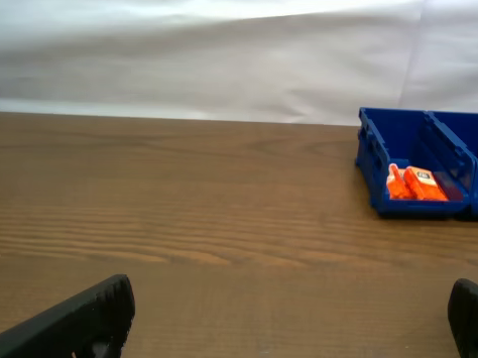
which of the blue tray at (406,139) and the orange box at (427,191) does the camera see from farther away The blue tray, I'd say.
how big is the orange box at (427,191) lengthwise Probably 48 millimetres.
